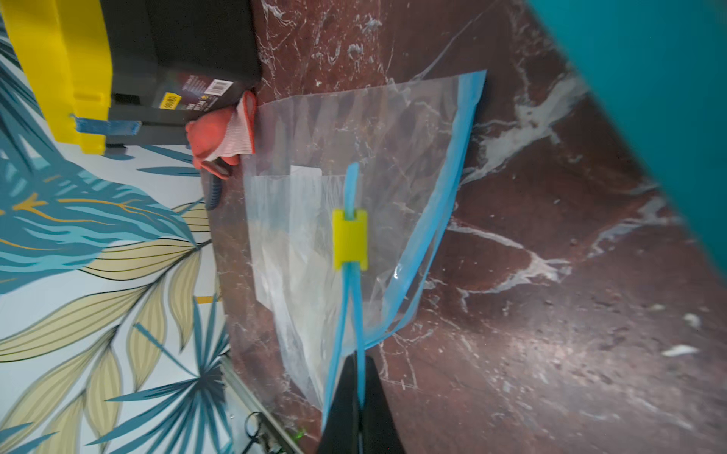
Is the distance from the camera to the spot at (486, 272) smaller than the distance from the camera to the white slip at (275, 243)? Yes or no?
yes
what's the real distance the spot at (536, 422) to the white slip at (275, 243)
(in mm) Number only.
301
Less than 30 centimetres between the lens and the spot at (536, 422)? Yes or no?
yes
